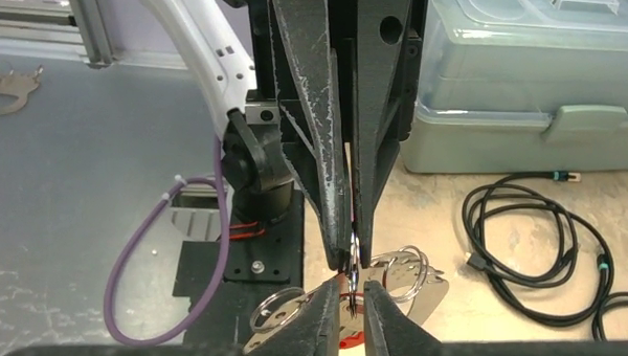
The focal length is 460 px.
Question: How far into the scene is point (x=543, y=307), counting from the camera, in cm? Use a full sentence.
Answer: The estimated depth of point (x=543, y=307) from the camera is 48.1 centimetres.

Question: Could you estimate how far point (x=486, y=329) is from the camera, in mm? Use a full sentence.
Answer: Relative to the camera, point (x=486, y=329) sits at a depth of 461 millimetres.

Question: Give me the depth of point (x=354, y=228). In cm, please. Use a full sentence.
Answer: The camera is separated from point (x=354, y=228) by 15.5 centimetres.

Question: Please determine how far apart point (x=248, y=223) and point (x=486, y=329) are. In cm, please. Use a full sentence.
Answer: The segment joining point (x=248, y=223) and point (x=486, y=329) has a length of 28.2 centimetres.

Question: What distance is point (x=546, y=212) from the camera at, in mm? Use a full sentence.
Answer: In camera coordinates, point (x=546, y=212) has a depth of 575 millimetres.

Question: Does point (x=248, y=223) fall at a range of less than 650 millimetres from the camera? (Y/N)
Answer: Y

